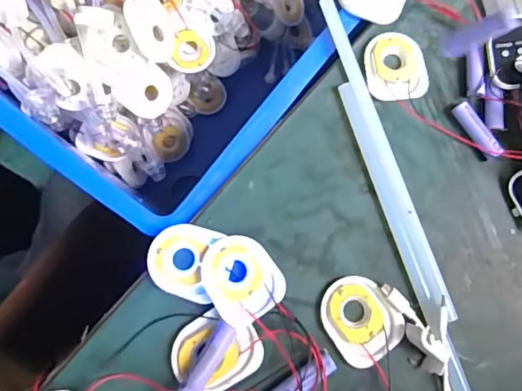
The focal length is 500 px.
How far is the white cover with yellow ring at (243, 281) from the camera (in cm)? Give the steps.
Opposite edges: (213, 243), (265, 313)
Physical size ≈ 6.1 cm
Size in pixels = √((265 − 213)² + (313 − 243)²) = 87 px
Distance from the camera = focal length × physical size ÷ size in pixels = 500 × 6.1 ÷ 87 = 35.1 cm
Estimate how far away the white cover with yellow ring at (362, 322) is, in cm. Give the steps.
Opposite edges: (331, 282), (387, 353)
Physical size ≈ 6.4 cm
Size in pixels = √((387 − 331)² + (353 − 282)²) = 90 px
Distance from the camera = focal length × physical size ÷ size in pixels = 500 × 6.4 ÷ 90 = 35.6 cm
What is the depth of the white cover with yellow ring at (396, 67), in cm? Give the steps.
Opposite edges: (395, 32), (395, 101)
Physical size ≈ 5.6 cm
Size in pixels = 101 − 32 = 69 px
Distance from the camera = focal length × physical size ÷ size in pixels = 500 × 5.6 ÷ 69 = 40.6 cm
